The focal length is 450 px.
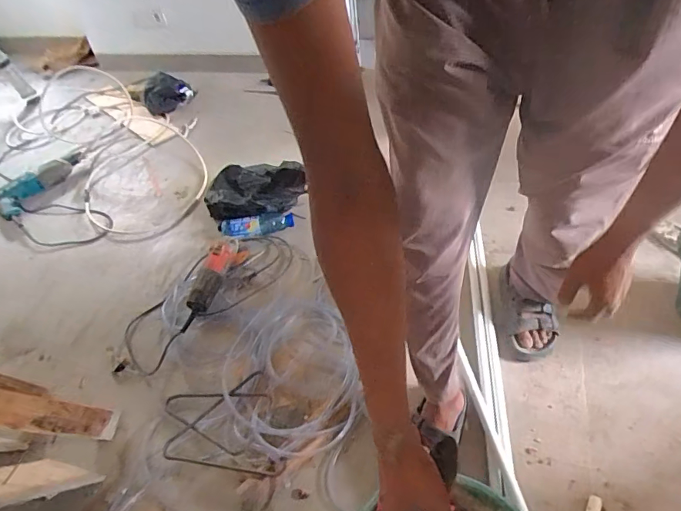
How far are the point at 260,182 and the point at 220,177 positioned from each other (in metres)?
0.136

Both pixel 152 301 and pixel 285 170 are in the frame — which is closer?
pixel 152 301

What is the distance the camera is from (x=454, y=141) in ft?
1.795

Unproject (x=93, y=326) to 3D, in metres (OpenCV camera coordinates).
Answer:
(-0.674, 0.193, 1.226)

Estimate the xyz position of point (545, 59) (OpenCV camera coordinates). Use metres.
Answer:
(0.228, -0.218, 0.492)

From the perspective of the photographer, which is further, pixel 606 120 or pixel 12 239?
pixel 12 239

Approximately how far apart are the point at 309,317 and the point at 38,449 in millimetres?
629

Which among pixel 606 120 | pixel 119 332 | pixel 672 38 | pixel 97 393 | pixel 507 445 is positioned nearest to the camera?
pixel 672 38

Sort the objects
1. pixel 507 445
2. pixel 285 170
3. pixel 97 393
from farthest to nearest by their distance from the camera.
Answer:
pixel 285 170, pixel 97 393, pixel 507 445

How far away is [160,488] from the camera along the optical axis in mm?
870

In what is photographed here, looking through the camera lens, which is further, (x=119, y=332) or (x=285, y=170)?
(x=285, y=170)

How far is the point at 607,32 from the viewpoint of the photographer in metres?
0.461

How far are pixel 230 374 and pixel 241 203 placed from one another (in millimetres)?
517

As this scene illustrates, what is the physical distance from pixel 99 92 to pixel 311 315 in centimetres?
208.0

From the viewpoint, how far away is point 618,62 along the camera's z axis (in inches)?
18.28

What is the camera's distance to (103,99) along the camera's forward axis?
2353 millimetres

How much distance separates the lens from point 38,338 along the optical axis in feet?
3.955

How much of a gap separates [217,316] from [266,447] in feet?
1.243

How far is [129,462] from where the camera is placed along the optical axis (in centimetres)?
90.7

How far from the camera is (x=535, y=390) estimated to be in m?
0.928

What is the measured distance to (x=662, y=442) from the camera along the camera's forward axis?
0.836 meters

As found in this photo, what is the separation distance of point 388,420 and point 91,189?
1642 mm

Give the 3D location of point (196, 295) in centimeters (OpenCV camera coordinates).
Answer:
(-36.9, 10.3, 115.0)
